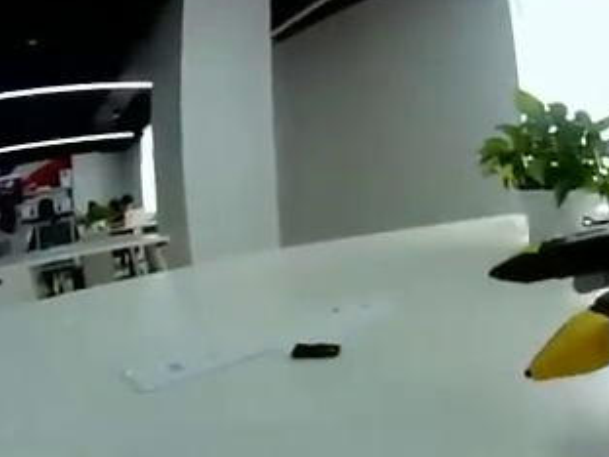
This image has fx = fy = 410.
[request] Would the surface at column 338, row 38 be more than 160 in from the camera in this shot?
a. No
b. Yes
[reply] a
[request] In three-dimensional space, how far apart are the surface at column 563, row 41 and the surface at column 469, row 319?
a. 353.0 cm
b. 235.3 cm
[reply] b
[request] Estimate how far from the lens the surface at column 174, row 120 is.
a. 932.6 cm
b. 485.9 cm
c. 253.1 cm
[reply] c
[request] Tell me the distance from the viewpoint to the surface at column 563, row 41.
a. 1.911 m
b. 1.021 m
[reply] a
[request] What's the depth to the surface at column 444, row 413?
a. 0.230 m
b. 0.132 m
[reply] a
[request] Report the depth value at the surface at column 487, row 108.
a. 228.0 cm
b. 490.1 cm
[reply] a
